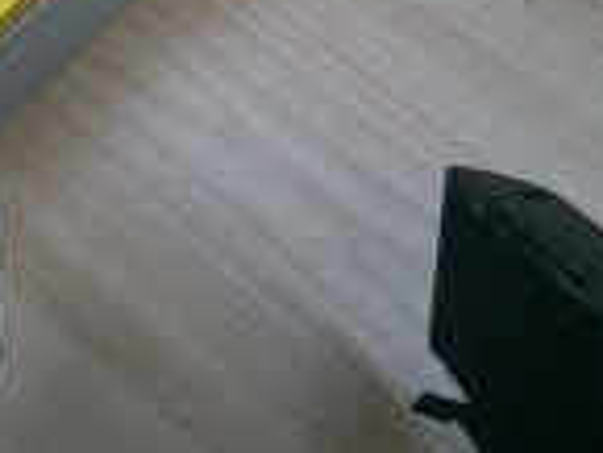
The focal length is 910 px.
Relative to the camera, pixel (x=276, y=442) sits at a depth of 115 mm.
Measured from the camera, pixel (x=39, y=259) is 120 mm away.
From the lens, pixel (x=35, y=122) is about 128 mm away.
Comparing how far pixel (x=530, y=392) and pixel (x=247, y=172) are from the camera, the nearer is pixel (x=530, y=392).
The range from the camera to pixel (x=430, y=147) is 137 mm.
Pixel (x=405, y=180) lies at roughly 134 mm from the camera.
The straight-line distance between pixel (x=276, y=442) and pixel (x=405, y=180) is 42 mm.
